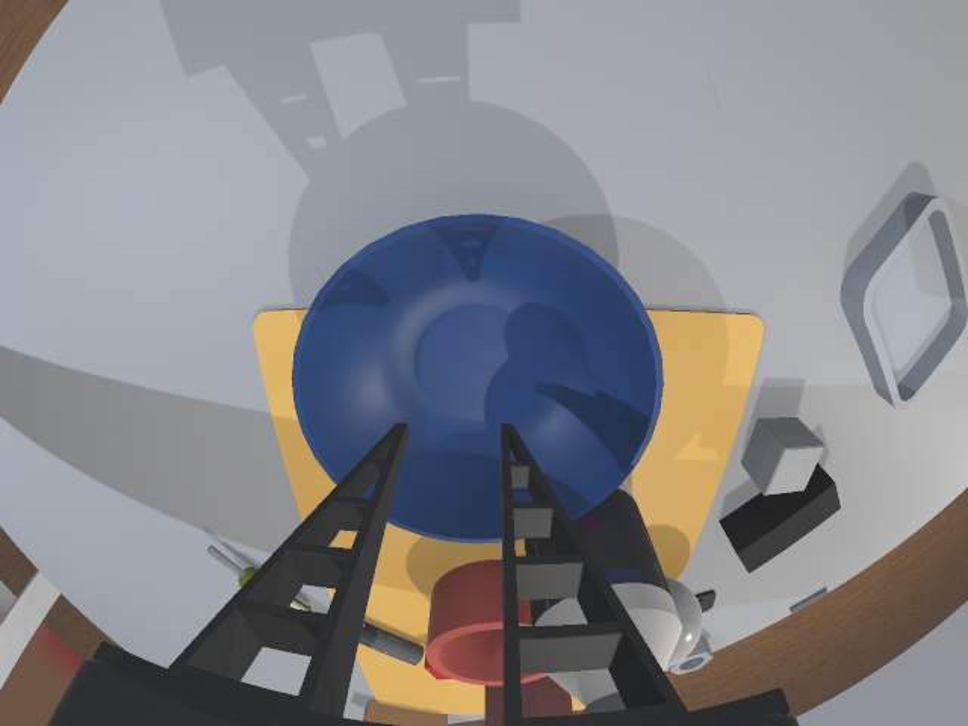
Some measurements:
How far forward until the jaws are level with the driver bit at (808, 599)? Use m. 0.06 m.
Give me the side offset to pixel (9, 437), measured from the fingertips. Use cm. Left 43 cm.
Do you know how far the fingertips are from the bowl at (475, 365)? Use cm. 5 cm.
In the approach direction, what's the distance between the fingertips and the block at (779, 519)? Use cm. 3 cm.
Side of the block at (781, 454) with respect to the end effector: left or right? Right.
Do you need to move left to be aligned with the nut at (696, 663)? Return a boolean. False
